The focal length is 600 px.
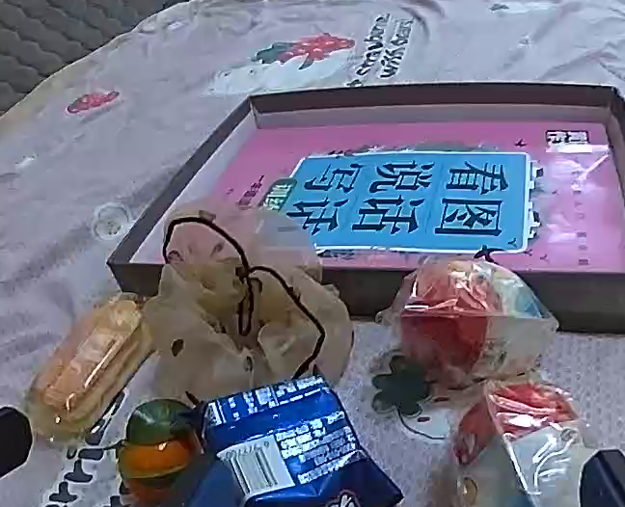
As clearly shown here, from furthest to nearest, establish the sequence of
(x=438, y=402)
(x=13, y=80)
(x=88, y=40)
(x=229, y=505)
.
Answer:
(x=88, y=40) > (x=13, y=80) > (x=438, y=402) > (x=229, y=505)

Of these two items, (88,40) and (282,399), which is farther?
(88,40)

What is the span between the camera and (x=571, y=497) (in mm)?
149

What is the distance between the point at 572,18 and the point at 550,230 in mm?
417

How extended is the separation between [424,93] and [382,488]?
332mm

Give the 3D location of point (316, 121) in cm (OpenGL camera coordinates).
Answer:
(0.2, 10.9, -48.3)

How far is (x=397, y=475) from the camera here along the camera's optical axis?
0.209 metres

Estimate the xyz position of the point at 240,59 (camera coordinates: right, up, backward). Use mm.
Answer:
(-89, 226, -666)

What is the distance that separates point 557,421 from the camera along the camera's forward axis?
16.4 cm

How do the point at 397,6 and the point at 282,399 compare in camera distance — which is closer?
the point at 282,399

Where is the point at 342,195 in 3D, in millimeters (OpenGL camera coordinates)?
(20, 38, -389)

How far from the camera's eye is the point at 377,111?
18.24 inches

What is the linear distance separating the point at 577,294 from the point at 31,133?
2.075 ft

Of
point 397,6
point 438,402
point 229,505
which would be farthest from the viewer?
point 397,6

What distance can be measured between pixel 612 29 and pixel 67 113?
634 millimetres

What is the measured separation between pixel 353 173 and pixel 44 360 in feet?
0.777

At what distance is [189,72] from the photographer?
671mm

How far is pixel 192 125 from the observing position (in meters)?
0.540

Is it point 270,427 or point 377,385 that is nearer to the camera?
point 270,427

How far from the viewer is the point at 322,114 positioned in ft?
1.576

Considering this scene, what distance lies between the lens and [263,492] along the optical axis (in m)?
0.187

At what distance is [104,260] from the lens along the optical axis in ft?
1.273

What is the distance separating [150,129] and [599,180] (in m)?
0.408
